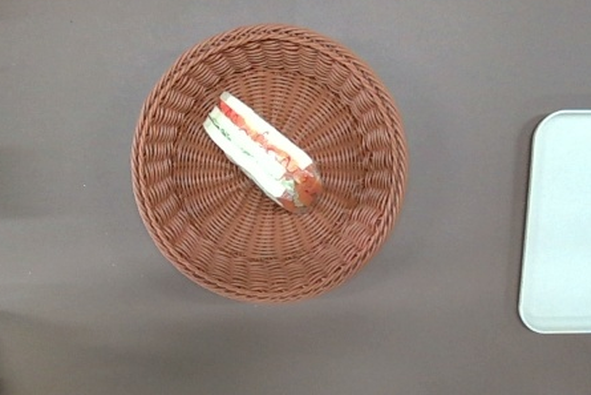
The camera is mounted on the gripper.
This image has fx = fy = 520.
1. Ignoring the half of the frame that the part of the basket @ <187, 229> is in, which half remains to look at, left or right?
Right
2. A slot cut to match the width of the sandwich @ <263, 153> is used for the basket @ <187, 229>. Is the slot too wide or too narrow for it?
Too narrow
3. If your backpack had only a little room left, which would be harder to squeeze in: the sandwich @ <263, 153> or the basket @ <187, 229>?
The basket
